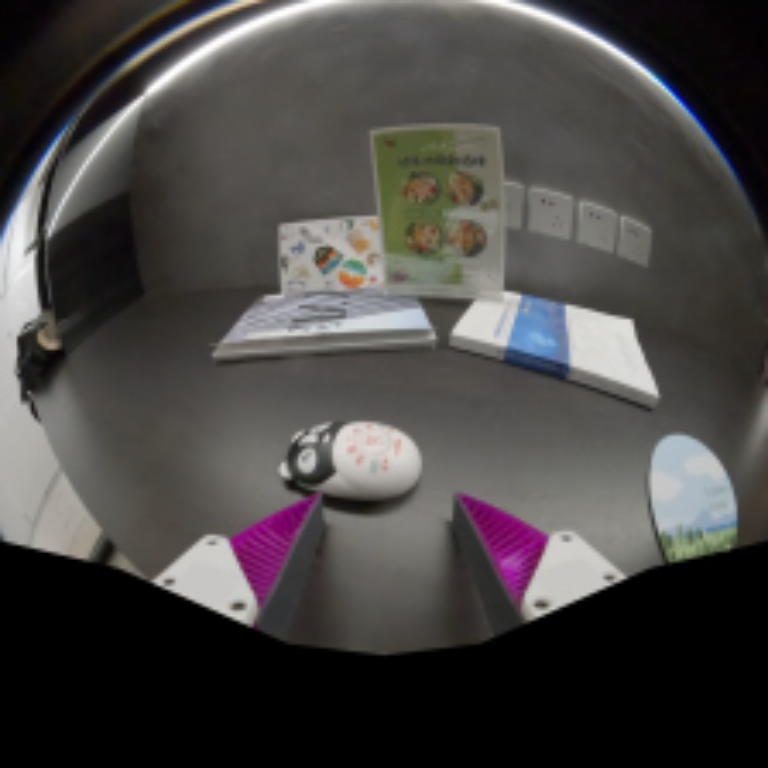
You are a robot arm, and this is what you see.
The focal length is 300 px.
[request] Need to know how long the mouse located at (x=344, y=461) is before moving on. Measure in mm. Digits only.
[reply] 98
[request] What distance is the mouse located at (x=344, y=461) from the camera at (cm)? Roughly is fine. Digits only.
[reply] 20
